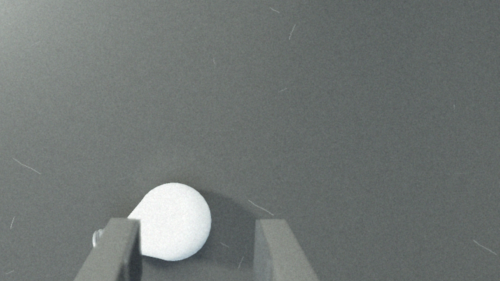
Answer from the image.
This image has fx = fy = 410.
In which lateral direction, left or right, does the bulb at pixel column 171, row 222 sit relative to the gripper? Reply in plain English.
Left, I think.

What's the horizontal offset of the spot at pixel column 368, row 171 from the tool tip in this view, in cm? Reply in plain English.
13.4 cm right.

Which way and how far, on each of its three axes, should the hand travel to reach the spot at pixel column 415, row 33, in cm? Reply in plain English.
16.1 cm right, 5.8 cm up and 20.4 cm forward to reach the spot at pixel column 415, row 33.

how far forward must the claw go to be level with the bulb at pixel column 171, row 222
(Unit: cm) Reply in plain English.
It's 14.4 cm.

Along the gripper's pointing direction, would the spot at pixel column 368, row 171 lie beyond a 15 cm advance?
yes

